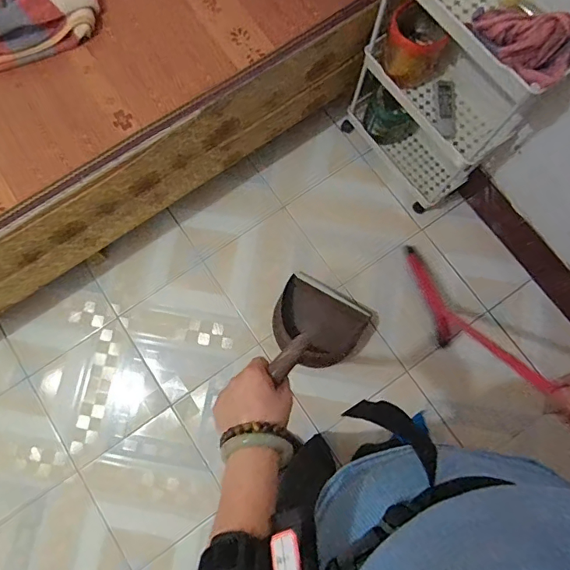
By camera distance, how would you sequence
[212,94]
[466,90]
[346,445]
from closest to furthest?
1. [212,94]
2. [466,90]
3. [346,445]

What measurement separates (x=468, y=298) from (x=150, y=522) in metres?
1.11

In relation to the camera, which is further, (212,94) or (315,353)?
(315,353)

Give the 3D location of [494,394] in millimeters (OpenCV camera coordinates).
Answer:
(586, 302, 1309)

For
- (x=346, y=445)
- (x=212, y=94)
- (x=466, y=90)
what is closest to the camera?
(x=212, y=94)

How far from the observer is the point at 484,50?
800 mm

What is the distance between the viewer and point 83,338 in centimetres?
130.9

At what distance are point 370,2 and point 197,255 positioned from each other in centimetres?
81.2

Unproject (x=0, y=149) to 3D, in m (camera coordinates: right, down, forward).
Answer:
(-0.627, -0.298, 0.941)

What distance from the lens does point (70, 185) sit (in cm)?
92.5

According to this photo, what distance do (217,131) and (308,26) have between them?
319mm

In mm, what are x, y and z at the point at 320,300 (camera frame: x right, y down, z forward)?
(100, 43, 1316)

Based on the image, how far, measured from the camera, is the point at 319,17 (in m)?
1.00

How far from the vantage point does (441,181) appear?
4.451 feet

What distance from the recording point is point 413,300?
54.63 inches

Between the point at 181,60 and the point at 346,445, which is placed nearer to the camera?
the point at 181,60

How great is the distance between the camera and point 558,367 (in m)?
1.40

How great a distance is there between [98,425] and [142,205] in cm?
63.6

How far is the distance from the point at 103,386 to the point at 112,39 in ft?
3.04

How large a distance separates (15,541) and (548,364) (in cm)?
158.7

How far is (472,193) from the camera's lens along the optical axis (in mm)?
1371

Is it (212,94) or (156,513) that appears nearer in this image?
(212,94)

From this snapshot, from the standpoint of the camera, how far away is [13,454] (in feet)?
4.06
